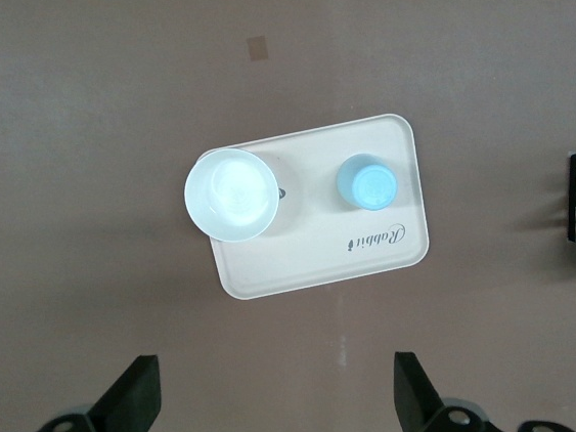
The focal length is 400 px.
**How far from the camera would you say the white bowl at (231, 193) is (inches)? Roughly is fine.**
21 inches.

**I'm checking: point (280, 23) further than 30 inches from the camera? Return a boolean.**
False

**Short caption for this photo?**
Bowl and blue cup on a tray

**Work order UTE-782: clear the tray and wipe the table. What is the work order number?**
UTE-782

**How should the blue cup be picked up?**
Grip its sides gently

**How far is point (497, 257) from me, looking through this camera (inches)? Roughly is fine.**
23 inches.

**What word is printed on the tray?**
The tray has the word "Rabbit" printed on it.

